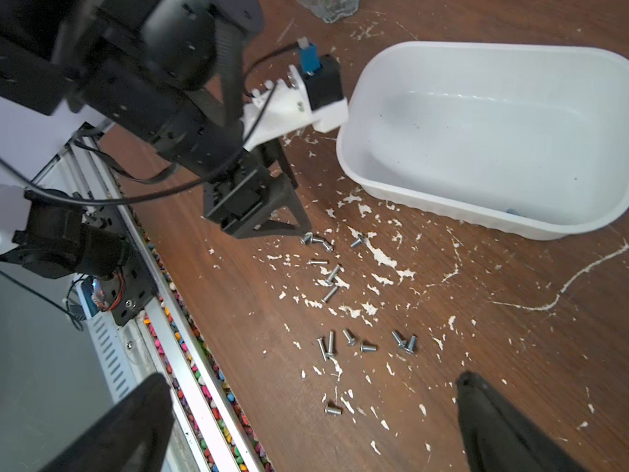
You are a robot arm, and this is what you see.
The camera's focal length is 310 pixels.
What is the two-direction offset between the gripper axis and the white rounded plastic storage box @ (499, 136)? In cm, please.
19.9 cm right; 0.8 cm up.
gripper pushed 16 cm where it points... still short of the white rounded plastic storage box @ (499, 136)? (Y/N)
Y.
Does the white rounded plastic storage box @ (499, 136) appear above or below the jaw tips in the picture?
Above.
